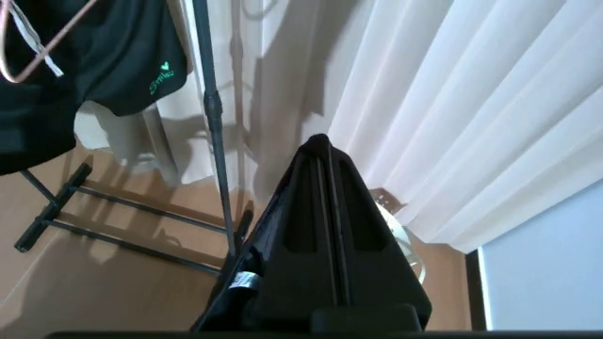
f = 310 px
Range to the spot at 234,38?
The z-distance from the camera to the spot at 234,38 is 79.4 cm.
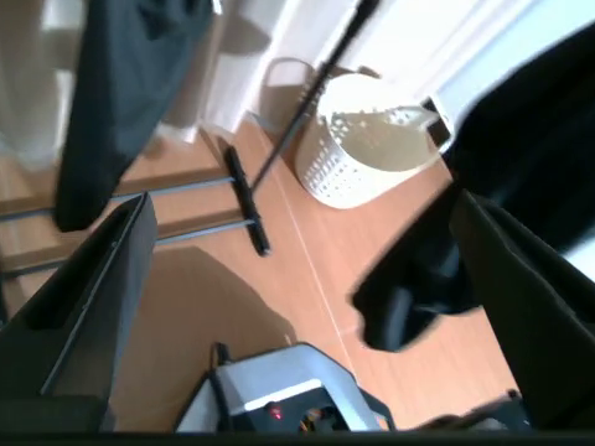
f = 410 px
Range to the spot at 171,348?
The z-distance from the camera to the spot at 171,348 is 110.1 cm.
